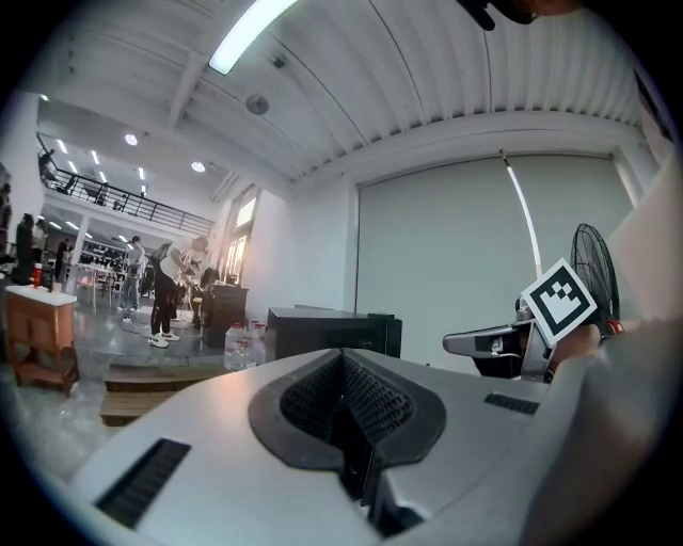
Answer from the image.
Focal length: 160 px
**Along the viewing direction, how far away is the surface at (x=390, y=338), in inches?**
21.9 in.

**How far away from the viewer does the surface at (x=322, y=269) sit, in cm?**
About 196.9 cm.

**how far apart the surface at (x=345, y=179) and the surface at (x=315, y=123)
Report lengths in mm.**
Somewhere around 849 mm.

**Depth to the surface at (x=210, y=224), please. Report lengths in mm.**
Close to 6276 mm.

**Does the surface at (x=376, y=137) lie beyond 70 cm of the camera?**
yes

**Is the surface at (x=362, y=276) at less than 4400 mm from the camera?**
yes

